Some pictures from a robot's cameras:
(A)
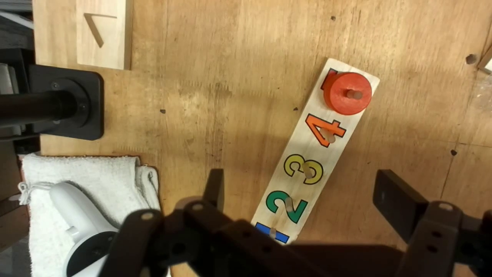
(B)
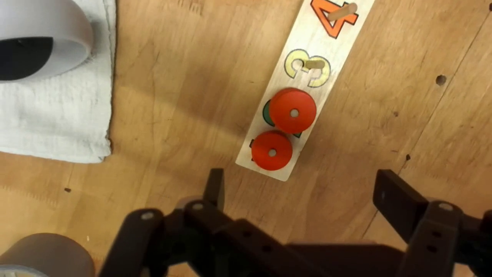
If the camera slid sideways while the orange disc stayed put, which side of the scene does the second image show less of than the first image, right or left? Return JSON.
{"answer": "left"}
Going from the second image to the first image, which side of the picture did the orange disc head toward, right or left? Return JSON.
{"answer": "right"}
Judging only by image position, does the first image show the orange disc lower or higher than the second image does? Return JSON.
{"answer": "higher"}
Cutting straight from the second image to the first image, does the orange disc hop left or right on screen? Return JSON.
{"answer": "right"}
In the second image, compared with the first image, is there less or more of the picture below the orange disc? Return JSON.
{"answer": "less"}
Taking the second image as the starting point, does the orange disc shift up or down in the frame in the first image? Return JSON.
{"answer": "up"}
